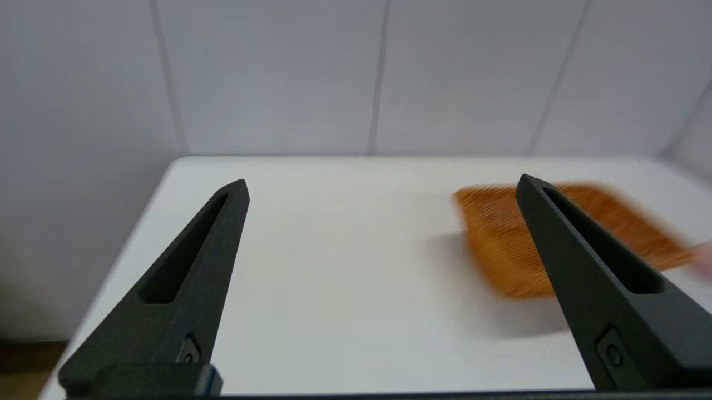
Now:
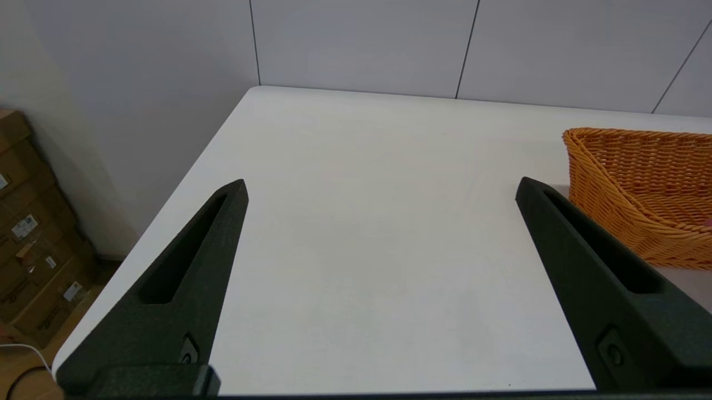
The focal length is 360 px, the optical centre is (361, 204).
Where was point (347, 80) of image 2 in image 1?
[271, 144]
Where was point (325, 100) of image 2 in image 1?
[252, 165]
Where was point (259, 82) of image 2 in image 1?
[182, 153]
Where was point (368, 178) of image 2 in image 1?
[297, 243]
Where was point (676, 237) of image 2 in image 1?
[539, 275]
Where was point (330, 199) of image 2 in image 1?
[263, 269]
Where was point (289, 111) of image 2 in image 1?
[218, 181]
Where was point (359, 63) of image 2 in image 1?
[280, 128]
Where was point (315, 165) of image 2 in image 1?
[247, 235]
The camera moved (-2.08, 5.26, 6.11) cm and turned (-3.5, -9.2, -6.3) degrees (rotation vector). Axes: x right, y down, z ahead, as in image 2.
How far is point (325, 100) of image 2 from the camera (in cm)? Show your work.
Same point in image 1: (252, 165)
Lens distortion: small
Without the rotation = (252, 165) rotated by (3.5, 9.2, 6.3) degrees = (318, 136)
Disparity in y = 136 - 100 = 36 px
Pixels from centre = 136 - 204 = -68 px
Depth = (focal length * move down - pixels from centre * move ahead) / disparity = (360 * 5.26 - (-68) * 6.11) / 36 = (1893.6 - (-415.48)) / 36 = 2309.08 / 36 = 64.1 cm
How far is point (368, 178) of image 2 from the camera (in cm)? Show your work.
Same point in image 1: (297, 243)
Lens distortion: small
Without the rotation = (297, 243) rotated by (3.5, 9.2, 6.3) degrees = (353, 216)
Disparity in y = 216 - 178 = 38 px
Pixels from centre = 216 - 204 = 12 px
Depth = (focal length * move down - pixels from centre * move ahead) / disparity = (360 * 5.26 - 12 * 6.11) / 38 = (1893.6 - 73.32) / 38 = 1820.28 / 38 = 47.9 cm
